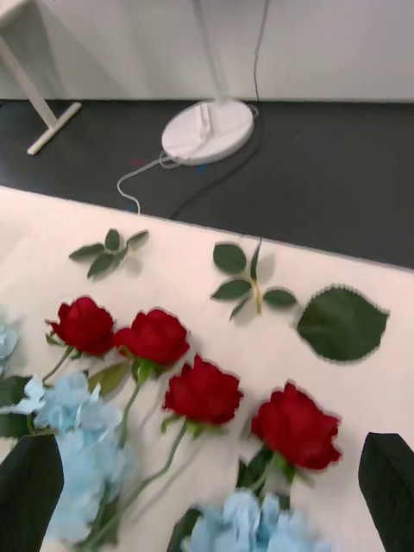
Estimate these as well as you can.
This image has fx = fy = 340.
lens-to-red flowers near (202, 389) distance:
0.34 m
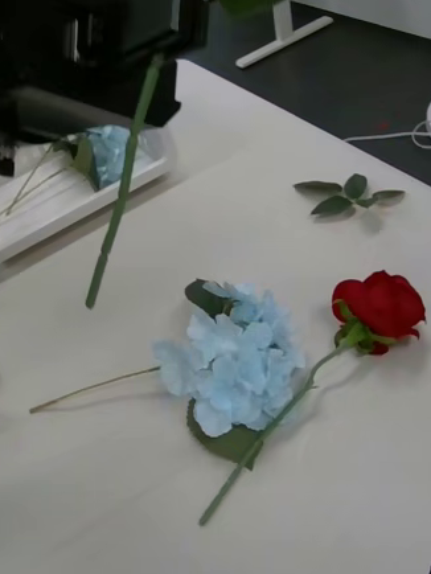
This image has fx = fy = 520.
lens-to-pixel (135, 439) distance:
0.53 m
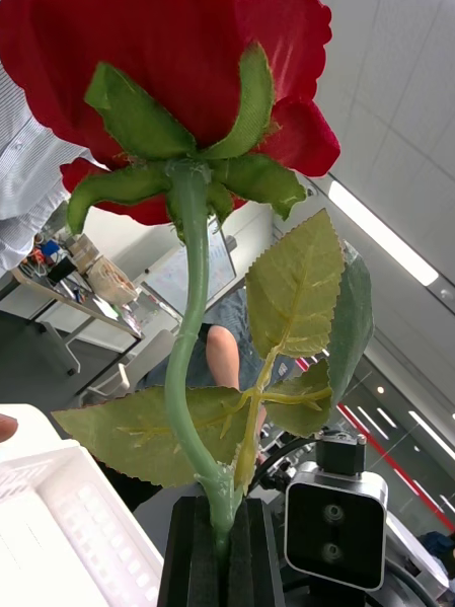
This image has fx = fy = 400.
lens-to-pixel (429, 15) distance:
2.03 m
